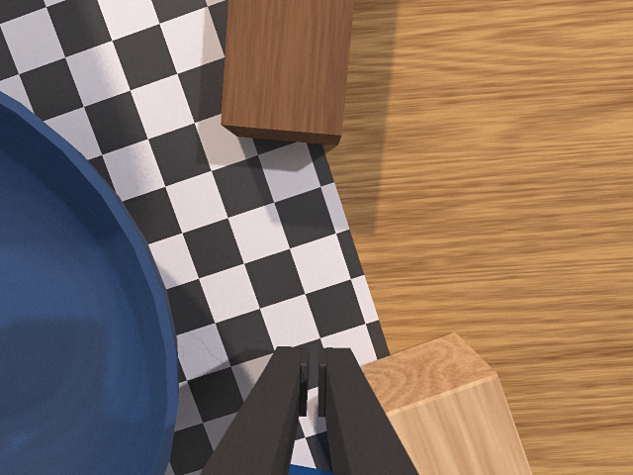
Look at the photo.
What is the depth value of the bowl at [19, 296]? 0.159 m
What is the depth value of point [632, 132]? 0.156 m
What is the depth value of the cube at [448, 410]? 0.125 m
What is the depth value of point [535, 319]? 0.164 m
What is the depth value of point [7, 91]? 0.155 m
